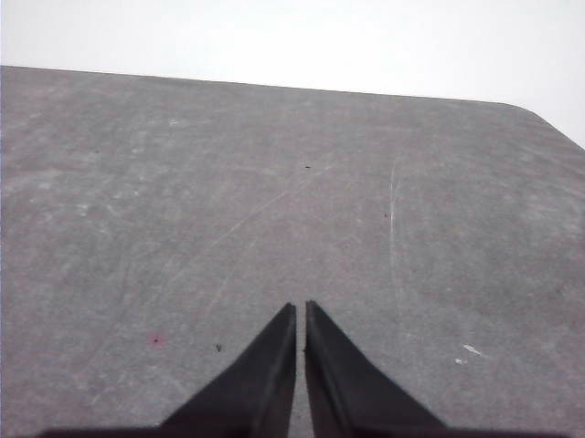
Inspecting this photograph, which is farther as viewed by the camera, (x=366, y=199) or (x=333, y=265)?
(x=366, y=199)

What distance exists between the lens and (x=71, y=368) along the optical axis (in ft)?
0.75

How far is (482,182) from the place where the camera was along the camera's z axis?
1.501 feet

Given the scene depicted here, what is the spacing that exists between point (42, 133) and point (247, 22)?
1.112 feet

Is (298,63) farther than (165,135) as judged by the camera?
Yes

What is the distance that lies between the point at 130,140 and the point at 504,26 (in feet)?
1.86

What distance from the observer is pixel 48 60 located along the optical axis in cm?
67.6

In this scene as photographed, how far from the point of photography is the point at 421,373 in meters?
0.24

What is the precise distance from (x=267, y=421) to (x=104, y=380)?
0.19m

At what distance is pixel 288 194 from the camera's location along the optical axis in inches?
15.89

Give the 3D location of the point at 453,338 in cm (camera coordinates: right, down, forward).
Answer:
(10.0, 7.8, 27.0)

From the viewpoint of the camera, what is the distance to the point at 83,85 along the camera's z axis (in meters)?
0.62

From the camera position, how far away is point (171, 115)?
0.55m

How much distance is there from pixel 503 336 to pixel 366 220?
14.7 centimetres

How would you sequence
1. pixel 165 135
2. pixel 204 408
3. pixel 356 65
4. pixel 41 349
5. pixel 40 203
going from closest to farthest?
pixel 204 408, pixel 41 349, pixel 40 203, pixel 165 135, pixel 356 65

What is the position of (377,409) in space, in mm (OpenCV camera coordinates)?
(13, 33, 71)

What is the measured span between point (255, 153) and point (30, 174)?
22.3 centimetres

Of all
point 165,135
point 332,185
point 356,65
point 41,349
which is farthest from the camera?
point 356,65

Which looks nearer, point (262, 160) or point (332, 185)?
point (332, 185)

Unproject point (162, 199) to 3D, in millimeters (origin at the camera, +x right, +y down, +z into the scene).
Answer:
(-127, -17, 379)

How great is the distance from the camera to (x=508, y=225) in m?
0.39

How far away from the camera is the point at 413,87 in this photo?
0.69 m

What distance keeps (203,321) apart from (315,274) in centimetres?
9.0
